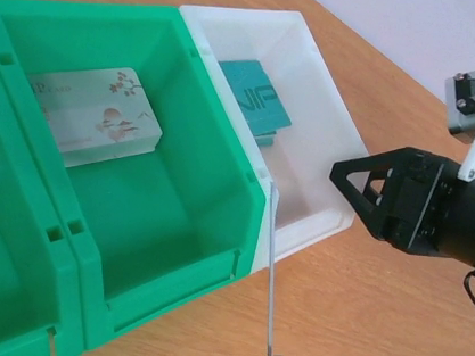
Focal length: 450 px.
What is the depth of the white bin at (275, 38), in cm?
35.2
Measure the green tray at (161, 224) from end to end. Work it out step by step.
Physical span ≈ 18.4 cm
Edge pixels: (85, 3), (185, 301)
Span in the image = √((185 - 85)² + (301 - 3)²) = 314 px
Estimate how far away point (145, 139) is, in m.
0.31
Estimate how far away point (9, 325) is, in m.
0.25
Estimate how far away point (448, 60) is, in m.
0.58
